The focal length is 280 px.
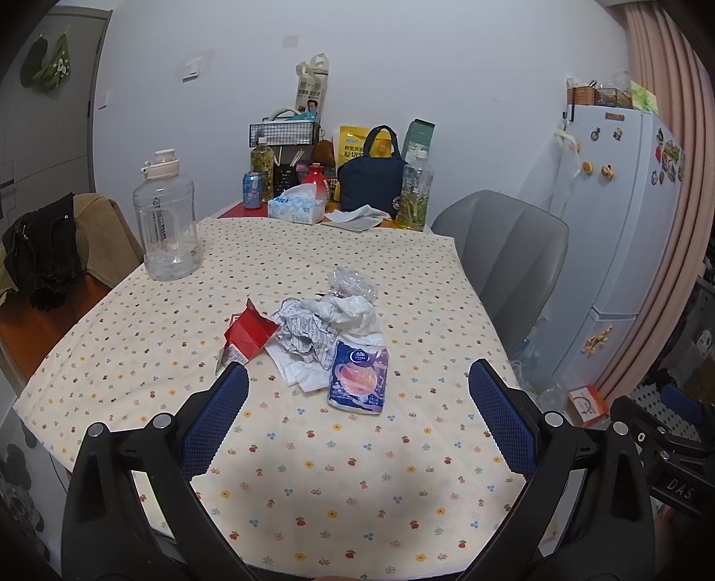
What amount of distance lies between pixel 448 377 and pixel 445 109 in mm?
1096

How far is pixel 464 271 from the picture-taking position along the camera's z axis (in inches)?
33.98

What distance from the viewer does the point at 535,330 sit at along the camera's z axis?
1.114m

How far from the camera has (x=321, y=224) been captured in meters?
0.715

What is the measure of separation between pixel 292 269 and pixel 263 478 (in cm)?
37.1

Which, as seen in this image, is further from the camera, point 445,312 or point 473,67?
point 473,67

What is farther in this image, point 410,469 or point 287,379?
point 287,379

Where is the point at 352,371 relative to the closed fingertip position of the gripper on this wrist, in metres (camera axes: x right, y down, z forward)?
(-0.005, 0.049, 0.132)

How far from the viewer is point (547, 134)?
3.081ft

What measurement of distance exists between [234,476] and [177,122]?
1.431 metres

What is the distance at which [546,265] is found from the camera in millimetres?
583

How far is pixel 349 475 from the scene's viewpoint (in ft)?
0.638

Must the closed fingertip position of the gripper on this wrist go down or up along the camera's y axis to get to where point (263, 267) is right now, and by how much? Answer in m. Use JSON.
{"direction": "up", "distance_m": 0.069}

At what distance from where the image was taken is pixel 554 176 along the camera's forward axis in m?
1.001

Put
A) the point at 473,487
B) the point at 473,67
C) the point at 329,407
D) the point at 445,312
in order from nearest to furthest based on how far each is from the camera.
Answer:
the point at 473,487
the point at 329,407
the point at 445,312
the point at 473,67

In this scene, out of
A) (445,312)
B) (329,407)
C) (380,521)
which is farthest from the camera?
(445,312)

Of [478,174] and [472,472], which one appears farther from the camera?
[478,174]

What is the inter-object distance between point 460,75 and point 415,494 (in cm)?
132.8

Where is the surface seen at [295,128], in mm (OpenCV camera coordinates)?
(-228, -583, 882)

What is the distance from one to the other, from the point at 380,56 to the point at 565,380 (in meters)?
1.664

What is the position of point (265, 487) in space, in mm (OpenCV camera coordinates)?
(-76, 166, 173)

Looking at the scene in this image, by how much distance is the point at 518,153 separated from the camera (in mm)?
1011

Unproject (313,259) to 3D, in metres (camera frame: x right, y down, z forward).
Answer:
(-0.087, -0.052, 0.536)

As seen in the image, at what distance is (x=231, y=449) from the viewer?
19.6 centimetres

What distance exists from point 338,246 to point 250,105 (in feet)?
2.838

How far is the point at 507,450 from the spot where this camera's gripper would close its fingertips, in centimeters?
8.2

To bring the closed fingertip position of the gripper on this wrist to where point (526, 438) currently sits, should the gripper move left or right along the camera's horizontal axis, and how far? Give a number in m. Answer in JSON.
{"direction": "right", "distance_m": 0.049}
